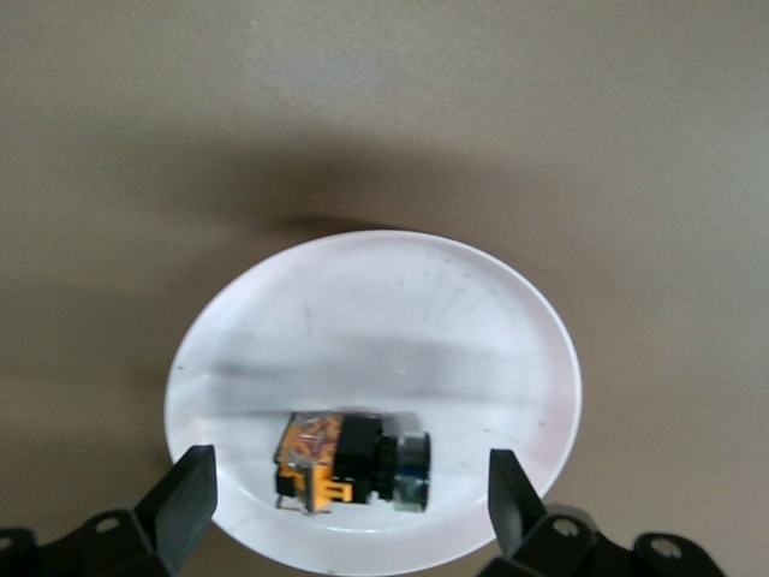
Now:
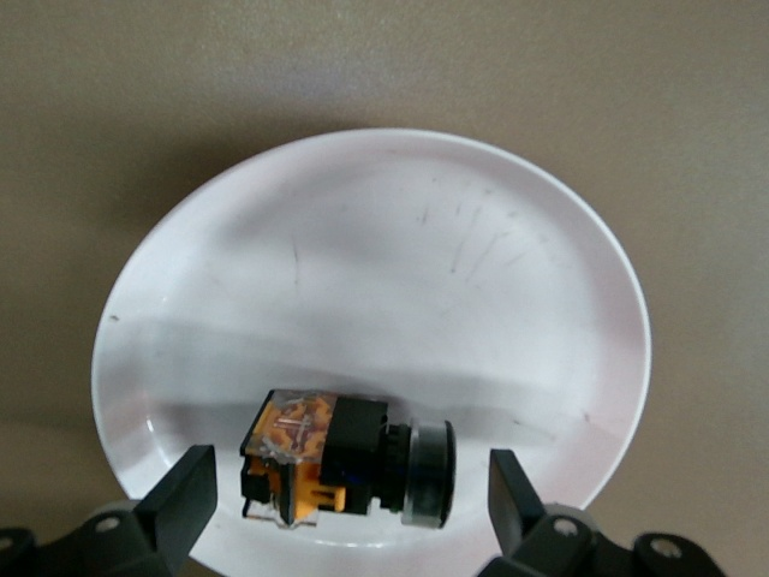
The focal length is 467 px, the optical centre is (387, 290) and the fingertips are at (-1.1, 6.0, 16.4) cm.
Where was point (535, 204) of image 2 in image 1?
[483, 268]
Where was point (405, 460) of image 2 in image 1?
[394, 463]
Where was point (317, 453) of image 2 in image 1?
[329, 459]
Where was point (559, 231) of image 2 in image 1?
[504, 286]
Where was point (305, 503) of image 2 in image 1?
[322, 496]
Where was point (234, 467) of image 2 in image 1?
[269, 471]
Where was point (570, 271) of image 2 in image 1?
[515, 313]
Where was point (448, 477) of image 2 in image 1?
[425, 475]
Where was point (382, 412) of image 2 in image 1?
[377, 427]
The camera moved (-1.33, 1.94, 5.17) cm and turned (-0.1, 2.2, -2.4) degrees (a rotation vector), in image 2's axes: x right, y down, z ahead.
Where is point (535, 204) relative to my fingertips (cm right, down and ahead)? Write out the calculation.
Same point in image 1: (483, 268)
Lens distortion: small
Corrected for the turn = (483, 268) rotated by (0.1, -2.2, 2.4) degrees = (465, 271)
Shift in x = 465 - 535 = -70 px
Pixels from centre = 465 - 387 = 78 px
Depth = (focal length · move right - pixels from centre · move ahead) / shift = (467 · (-1.33) - 78 · 5.17) / (-70) = (-621.11 - 403.26) / (-70) = -1024.37 / (-70) = 14.6 cm
Right of the camera = (x - centre x) · depth / focal length = (535 - 387) · 14.6 / 467 = 4.6 cm
Down from the camera = (y - centre y) · depth / focal length = (204 - 290) · 14.6 / 467 = -2.7 cm
From the fingertips = (right, down, depth) - fingertips = (4.6, -2.7, 14.6) - (-1.1, 6.0, 16.4) = (5.7, -8.7, -1.8) cm
Would closing now pinch that exact spot? no
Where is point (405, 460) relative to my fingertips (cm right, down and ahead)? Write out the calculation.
Same point in image 1: (394, 463)
Lens distortion: small
Corrected for the turn = (394, 463) rotated by (0.1, -2.2, 2.4) degrees = (369, 462)
Shift in x = 369 - 405 = -36 px
Pixels from centre = 369 - 387 = -18 px
Depth = (focal length · move right - pixels from centre · move ahead) / shift = (467 · (-1.33) - (-18) · 5.17) / (-36) = (-621.11 - (-93.06)) / (-36) = -528.05 / (-36) = 14.7 cm
Right of the camera = (x - centre x) · depth / focal length = (405 - 387) · 14.7 / 467 = 0.6 cm
Down from the camera = (y - centre y) · depth / focal length = (460 - 290) · 14.7 / 467 = 5.4 cm
From the fingertips = (right, down, depth) - fingertips = (0.6, 5.4, 14.7) - (-1.1, 6.0, 16.4) = (1.7, -0.6, -1.7) cm
Would closing now pinch that exact spot? yes
